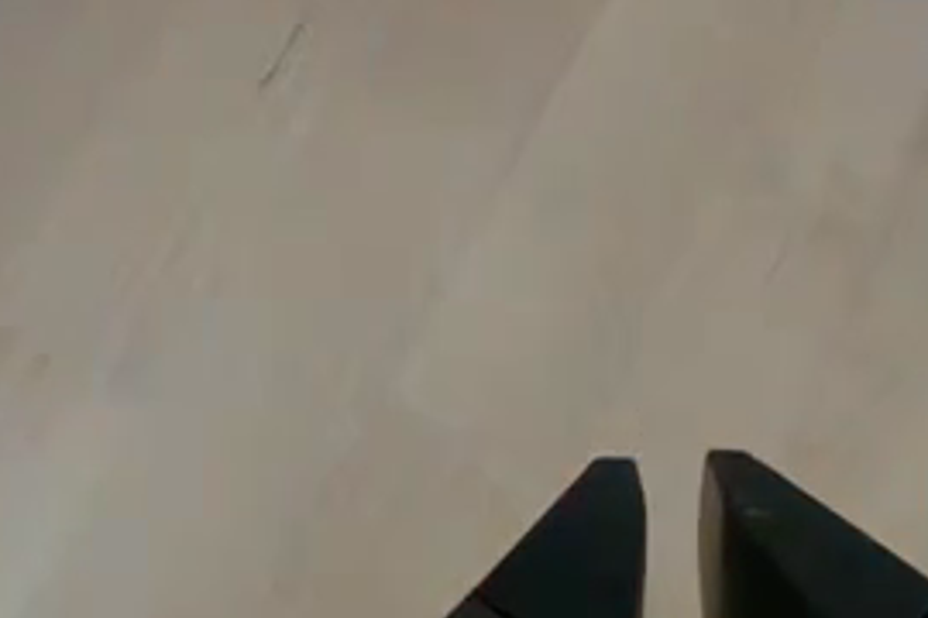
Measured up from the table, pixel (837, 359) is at 0.0 cm.
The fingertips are 16.1 cm off the table.
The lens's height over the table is 26.9 cm.
